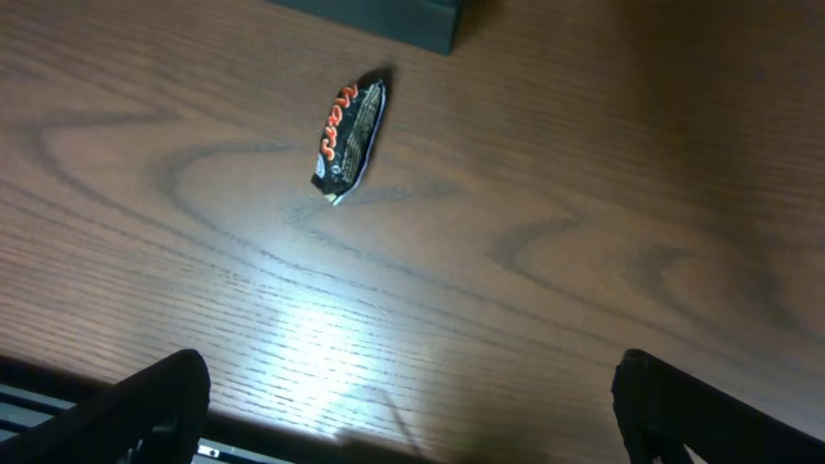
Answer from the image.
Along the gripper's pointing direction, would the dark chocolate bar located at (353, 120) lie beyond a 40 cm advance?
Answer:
No.
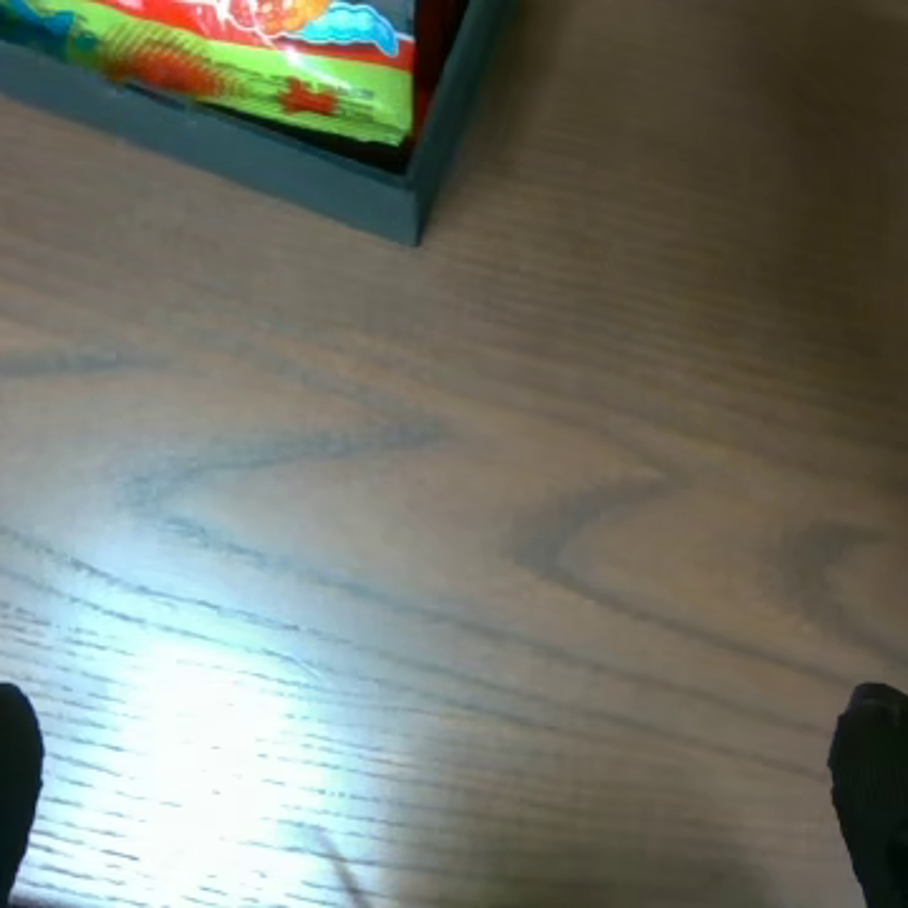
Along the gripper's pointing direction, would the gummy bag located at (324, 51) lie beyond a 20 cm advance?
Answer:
No.
